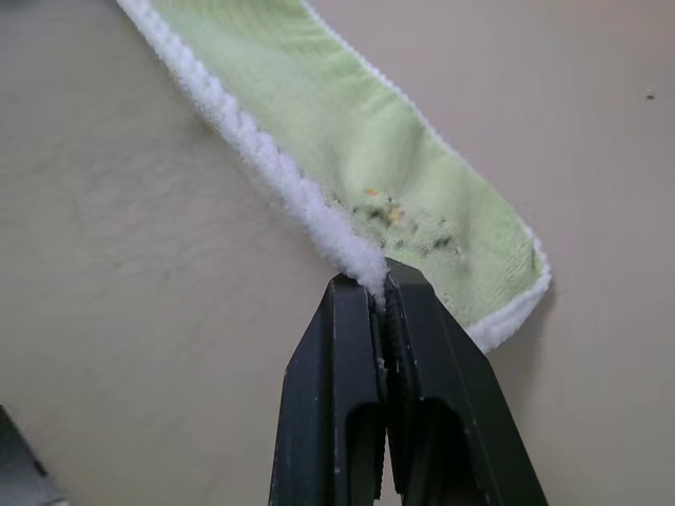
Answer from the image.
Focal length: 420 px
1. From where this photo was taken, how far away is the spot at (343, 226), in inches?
The spot at (343, 226) sits about 3.6 inches away.
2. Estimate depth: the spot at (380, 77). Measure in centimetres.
The camera is 25.2 centimetres from the spot at (380, 77).
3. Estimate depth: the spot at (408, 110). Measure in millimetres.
Looks like 239 millimetres.
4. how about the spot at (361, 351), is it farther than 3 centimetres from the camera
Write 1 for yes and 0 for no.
1
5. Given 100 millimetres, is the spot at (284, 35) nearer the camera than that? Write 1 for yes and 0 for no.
0
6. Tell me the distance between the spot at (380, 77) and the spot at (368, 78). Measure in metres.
It's about 0.008 metres.
